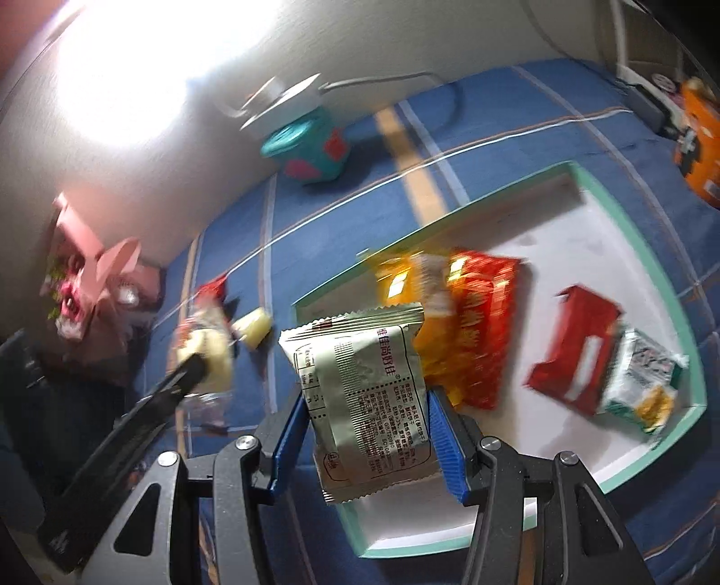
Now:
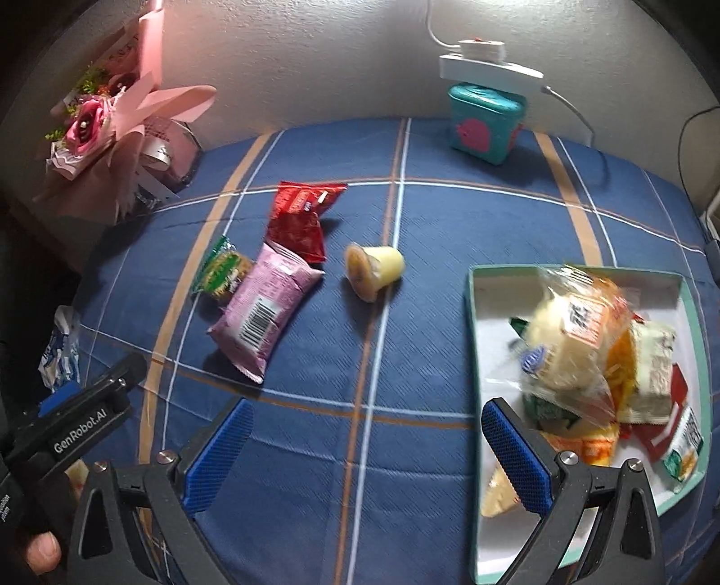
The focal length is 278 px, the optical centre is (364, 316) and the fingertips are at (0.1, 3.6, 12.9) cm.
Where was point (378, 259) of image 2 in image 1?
[240, 328]
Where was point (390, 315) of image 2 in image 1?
[274, 357]
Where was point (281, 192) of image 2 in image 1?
[198, 297]
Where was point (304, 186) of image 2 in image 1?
[208, 286]
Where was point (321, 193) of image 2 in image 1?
[215, 289]
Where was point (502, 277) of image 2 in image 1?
[327, 294]
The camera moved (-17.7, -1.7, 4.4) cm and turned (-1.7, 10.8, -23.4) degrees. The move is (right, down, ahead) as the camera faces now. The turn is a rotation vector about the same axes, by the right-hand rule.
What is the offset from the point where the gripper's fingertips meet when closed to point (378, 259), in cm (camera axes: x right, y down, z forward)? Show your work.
Match in image 1: (240, 328)
Lens distortion: small
With the camera's turn undone = (240, 328) rotated by (1.7, -10.8, 23.4) degrees = (180, 254)
Disparity in x = 180 − 378 = -198 px
Pixels from centre = 180 − 364 = -184 px
Depth = (focal length × move right − pixels from centre × move ahead) / disparity = (278 × (-17.7) − (-184) × 4.4) / (-198) = (-4920.6 − (-809.6)) / (-198) = -4111 / (-198) = 20.8 cm
Right of the camera = (x − centre x) × depth / focal length = (378 − 364) × 20.8 / 278 = 1.0 cm
Down from the camera = (y − centre y) × depth / focal length = (259 − 316) × 20.8 / 278 = -4.3 cm
From the fingertips = (right, down, depth) − fingertips = (1.0, -4.3, 20.8) − (0.1, 3.6, 12.9) = (0.9, -7.9, 7.9) cm
Is that point where the fingertips would close? no
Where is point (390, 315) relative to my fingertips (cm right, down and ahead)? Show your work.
Match in image 1: (274, 357)
Lens distortion: small
With the camera's turn undone = (274, 357) rotated by (1.7, -10.8, 23.4) degrees = (205, 298)
Disparity in x = 205 − 390 = -185 px
Pixels from centre = 205 − 364 = -159 px
Depth = (focal length × move right − pixels from centre × move ahead) / disparity = (278 × (-17.7) − (-159) × 4.4) / (-185) = (-4920.6 − (-699.6)) / (-185) = -4221 / (-185) = 22.8 cm
Right of the camera = (x − centre x) × depth / focal length = (390 − 364) × 22.8 / 278 = 2.1 cm
Down from the camera = (y − centre y) × depth / focal length = (315 − 316) × 22.8 / 278 = -0.1 cm
From the fingertips = (right, down, depth) − fingertips = (2.1, -0.1, 22.8) − (0.1, 3.6, 12.9) = (2.0, -3.7, 9.9) cm
Is that point where the fingertips would close? no
